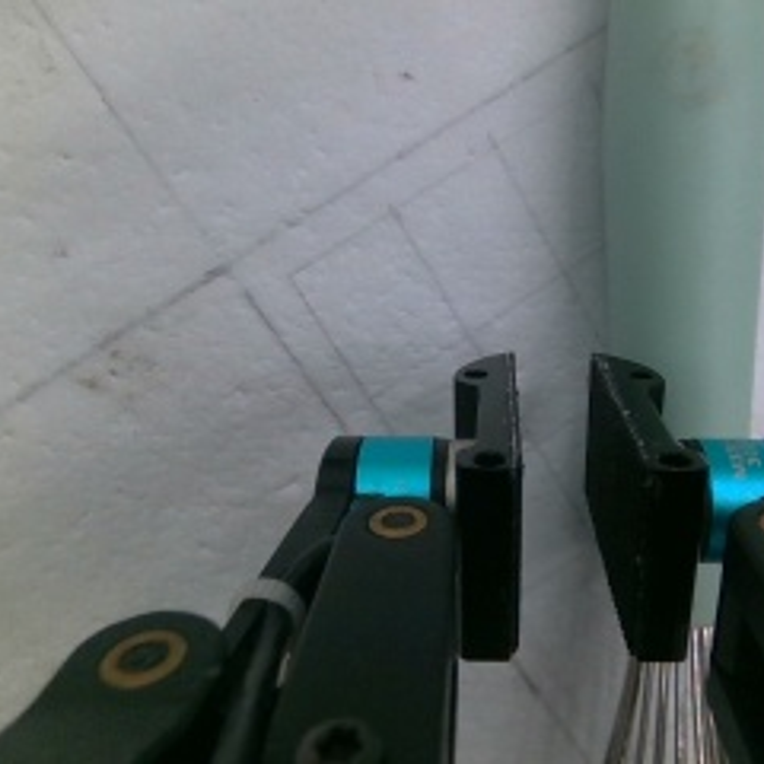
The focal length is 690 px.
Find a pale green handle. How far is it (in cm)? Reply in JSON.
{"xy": [692, 46], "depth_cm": 9.1}
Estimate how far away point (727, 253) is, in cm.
8.9
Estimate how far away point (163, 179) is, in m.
0.100
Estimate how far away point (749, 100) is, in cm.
9.0
